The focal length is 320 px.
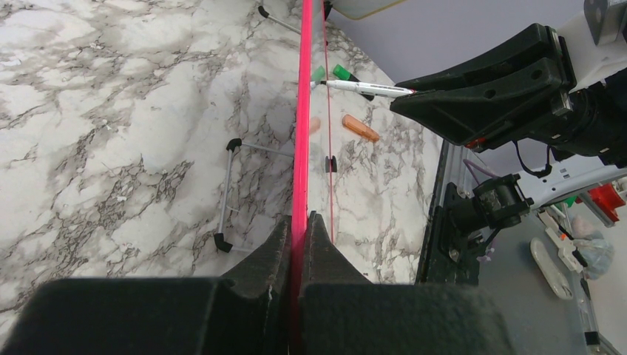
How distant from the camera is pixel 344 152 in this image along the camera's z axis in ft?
1.849

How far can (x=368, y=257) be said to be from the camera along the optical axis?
486 mm

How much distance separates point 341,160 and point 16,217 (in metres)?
0.415

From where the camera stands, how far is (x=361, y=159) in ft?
1.911

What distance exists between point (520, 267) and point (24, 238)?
872 millimetres

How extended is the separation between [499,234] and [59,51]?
0.865m

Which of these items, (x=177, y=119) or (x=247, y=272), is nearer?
(x=247, y=272)

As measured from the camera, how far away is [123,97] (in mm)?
375

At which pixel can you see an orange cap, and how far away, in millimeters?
(360,127), 604 millimeters

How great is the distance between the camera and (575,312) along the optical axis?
792 millimetres

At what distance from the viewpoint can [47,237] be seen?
0.279m

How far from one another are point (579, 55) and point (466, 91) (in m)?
0.078

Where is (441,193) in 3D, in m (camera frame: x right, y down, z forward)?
(0.262, 0.026, 0.673)

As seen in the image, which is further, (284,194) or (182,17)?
(182,17)

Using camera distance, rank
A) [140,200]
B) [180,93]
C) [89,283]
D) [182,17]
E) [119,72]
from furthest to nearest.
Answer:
[182,17] > [180,93] > [119,72] > [140,200] > [89,283]

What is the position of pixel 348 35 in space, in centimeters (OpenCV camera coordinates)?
(8.0, -36.5, 79.7)

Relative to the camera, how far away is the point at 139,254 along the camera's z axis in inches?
12.31

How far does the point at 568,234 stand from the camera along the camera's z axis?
3.128 ft
